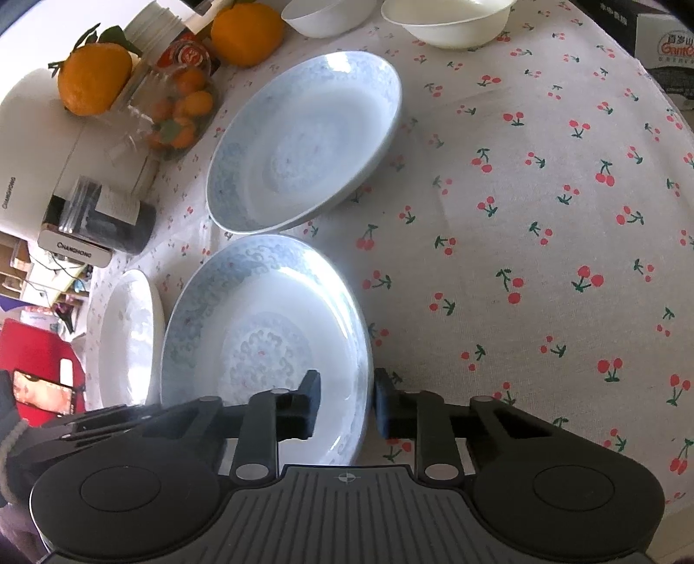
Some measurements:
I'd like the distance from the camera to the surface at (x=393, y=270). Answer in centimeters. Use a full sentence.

The surface at (x=393, y=270) has a depth from the camera of 17.8 centimeters.

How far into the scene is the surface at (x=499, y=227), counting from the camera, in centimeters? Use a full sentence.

Along the camera's viewing axis, the surface at (x=499, y=227) is 15.4 centimeters out.

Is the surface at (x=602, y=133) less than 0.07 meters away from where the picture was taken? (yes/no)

No.

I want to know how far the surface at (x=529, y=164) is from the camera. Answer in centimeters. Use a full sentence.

The surface at (x=529, y=164) is at a depth of 15.2 centimeters.

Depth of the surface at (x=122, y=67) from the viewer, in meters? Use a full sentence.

Along the camera's viewing axis, the surface at (x=122, y=67) is 0.226 meters out.

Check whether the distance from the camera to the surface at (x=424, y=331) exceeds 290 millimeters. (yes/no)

No.

